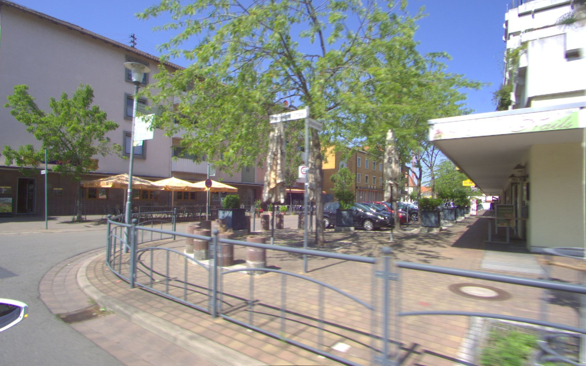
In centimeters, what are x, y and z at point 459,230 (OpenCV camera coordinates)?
(767, 185, 1381)

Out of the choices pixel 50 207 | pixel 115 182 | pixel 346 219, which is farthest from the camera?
pixel 50 207

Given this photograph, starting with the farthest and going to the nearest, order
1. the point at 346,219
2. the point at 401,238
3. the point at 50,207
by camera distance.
1. the point at 50,207
2. the point at 346,219
3. the point at 401,238

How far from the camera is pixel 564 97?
292 inches

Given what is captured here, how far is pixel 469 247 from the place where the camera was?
331 inches

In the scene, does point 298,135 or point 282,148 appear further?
point 298,135

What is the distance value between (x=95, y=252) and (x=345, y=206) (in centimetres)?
874

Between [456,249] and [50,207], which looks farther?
[50,207]

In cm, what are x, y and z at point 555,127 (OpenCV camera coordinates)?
(511, -114, 584)

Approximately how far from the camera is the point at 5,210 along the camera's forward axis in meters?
17.6

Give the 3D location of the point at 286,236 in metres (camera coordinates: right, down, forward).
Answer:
(-0.25, 1.62, 10.46)

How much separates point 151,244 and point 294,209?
2125cm

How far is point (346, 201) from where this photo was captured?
12.7m

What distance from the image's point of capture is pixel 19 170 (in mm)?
18300

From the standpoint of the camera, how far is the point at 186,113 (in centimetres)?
604

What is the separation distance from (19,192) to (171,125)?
17.3 metres

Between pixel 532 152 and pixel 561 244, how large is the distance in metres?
2.27

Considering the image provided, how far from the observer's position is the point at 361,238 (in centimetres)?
1028

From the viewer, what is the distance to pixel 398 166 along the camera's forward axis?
30.6ft

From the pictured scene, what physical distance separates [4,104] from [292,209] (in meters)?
22.0

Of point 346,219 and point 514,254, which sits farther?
point 346,219

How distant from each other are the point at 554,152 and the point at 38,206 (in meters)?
25.6

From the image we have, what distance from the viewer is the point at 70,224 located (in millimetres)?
15006
